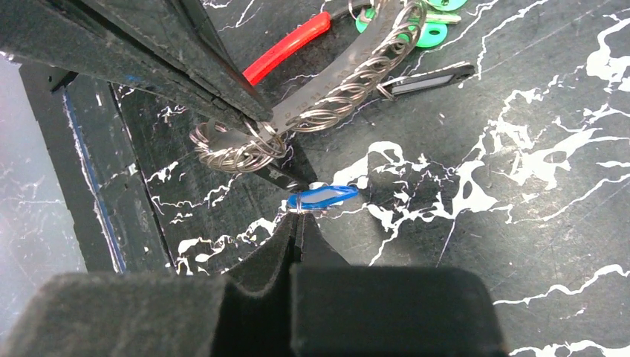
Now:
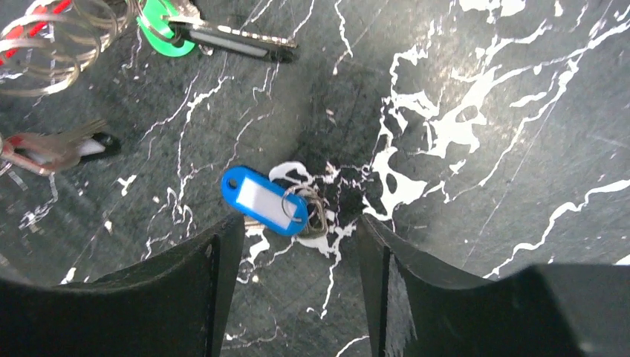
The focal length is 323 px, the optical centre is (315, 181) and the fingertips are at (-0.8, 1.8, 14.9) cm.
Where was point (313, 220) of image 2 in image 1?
[389, 196]
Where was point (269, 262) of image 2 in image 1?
[335, 216]
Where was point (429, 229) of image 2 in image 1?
[483, 240]
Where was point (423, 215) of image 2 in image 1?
[482, 226]
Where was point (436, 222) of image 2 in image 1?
[491, 236]
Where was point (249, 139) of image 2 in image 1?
[368, 113]
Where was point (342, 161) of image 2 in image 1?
[434, 157]
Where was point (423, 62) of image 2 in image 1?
[535, 103]
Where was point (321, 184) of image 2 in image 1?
[408, 169]
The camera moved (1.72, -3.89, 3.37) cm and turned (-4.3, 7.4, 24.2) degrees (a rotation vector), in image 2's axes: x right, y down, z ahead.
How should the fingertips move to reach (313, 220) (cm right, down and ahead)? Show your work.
Match in image 1: (389, 196)
Lens distortion: small
With the camera's turn undone = (389, 196) rotated by (4.3, -7.4, -24.2) degrees = (342, 150)
Parallax in y = 150 − 220 = -70 px
Pixels from centre = 150 − 181 = -31 px
Depth = (focal length × move down − pixels from centre × move ahead) / parallax = (323 × (-3.89) − (-31) × 3.37) / (-70) = (-1256.47 − (-104.47)) / (-70) = -1152 / (-70) = 16.5 cm
Right of the camera = (x − centre x) × depth / focal length = (313 − 315) × 16.5 / 323 = -0.1 cm
Down from the camera = (y − centre y) × depth / focal length = (220 − 181) × 16.5 / 323 = 2.0 cm
Offset = (right, down, depth) − fingertips = (-0.1, 2.0, 16.5) − (-0.8, 1.8, 14.9) = (0.7, 0.2, 1.6) cm
Between the fingers? maybe
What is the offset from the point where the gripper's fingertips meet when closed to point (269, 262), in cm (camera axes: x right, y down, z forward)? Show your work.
Match in image 1: (335, 216)
Lens distortion: small
With the camera's turn undone = (335, 216) rotated by (4.3, -7.4, -24.2) degrees = (302, 190)
Parallax in y = 190 − 262 = -72 px
Pixels from centre = 190 − 181 = 9 px
Depth = (focal length × move down − pixels from centre × move ahead) / parallax = (323 × (-3.89) − 9 × 3.37) / (-72) = (-1256.47 − 30.33) / (-72) = -1286.8 / (-72) = 17.9 cm
Right of the camera = (x − centre x) × depth / focal length = (269 − 315) × 17.9 / 323 = -2.5 cm
Down from the camera = (y − centre y) × depth / focal length = (262 − 181) × 17.9 / 323 = 4.5 cm
Offset = (right, down, depth) − fingertips = (-2.5, 4.5, 17.9) − (-0.8, 1.8, 14.9) = (-1.7, 2.7, 3.0) cm
Between the fingers? no
